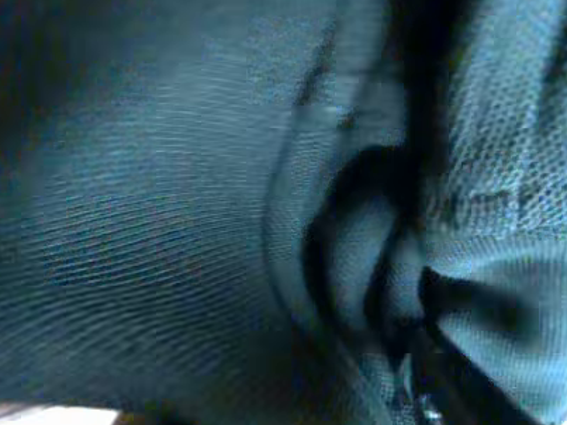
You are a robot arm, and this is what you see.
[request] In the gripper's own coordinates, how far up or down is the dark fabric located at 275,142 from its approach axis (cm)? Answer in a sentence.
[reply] The up/down move of the end effector in its own frame that lines it up with the dark fabric located at 275,142 is 3.8 centimeters up.
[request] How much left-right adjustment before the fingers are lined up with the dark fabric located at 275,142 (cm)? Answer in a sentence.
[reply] Centering the tool tip on the dark fabric located at 275,142 calls for a sideways translation of 1.2 centimeters left.
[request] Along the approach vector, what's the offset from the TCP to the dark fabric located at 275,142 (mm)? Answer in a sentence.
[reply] To be level with the dark fabric located at 275,142, the gripper must still advance 17 millimeters.
